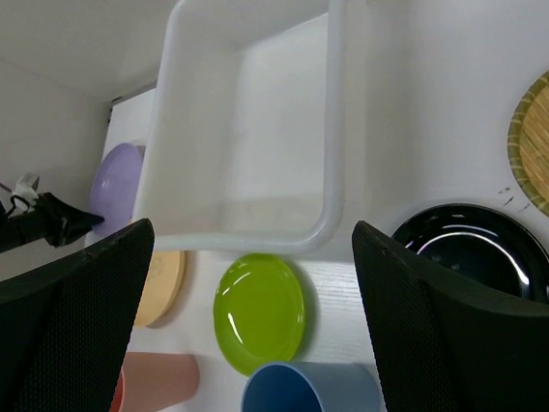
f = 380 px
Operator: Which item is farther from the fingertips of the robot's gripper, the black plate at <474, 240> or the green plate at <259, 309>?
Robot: the green plate
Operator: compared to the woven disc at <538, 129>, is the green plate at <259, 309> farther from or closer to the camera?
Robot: farther
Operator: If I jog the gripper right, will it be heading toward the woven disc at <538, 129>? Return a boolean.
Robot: true
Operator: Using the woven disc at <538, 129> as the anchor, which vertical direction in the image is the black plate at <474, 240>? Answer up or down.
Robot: down
